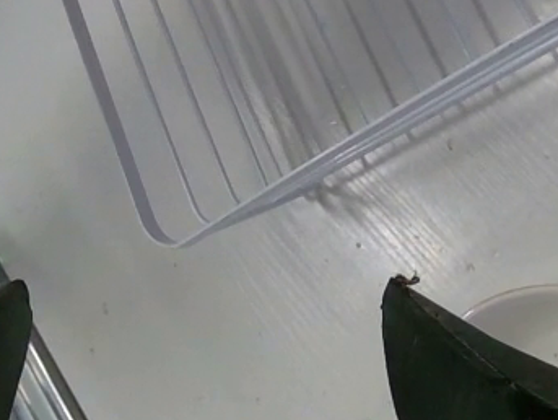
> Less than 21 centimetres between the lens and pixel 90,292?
No
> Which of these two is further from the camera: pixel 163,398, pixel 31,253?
pixel 31,253
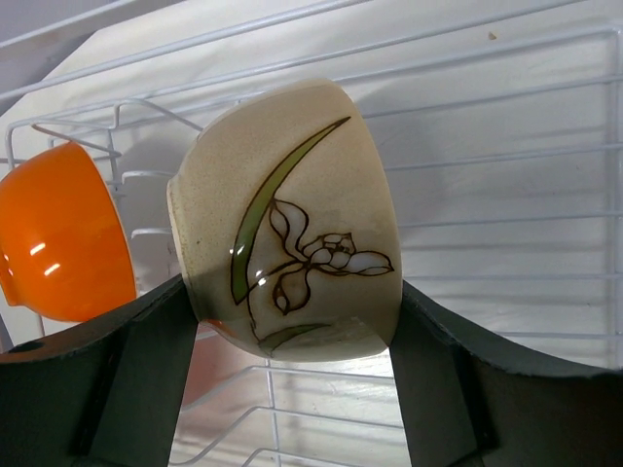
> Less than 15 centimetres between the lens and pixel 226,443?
No
